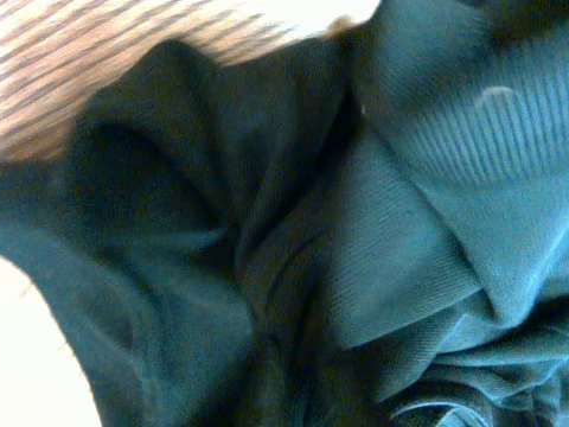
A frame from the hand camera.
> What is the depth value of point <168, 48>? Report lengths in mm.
Point <168, 48> sits 120 mm from the camera.
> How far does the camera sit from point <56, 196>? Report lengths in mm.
Relative to the camera, point <56, 196> sits at a depth of 125 mm.
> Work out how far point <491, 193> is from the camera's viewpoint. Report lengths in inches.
From the lens, point <491, 193> is about 4.0 in away.
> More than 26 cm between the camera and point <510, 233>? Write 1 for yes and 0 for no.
0
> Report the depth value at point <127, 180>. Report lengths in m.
Seen from the camera, point <127, 180> lies at a depth of 0.127 m.
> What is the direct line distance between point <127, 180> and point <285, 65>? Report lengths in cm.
From point <127, 180> to point <285, 65> it is 6.2 cm.
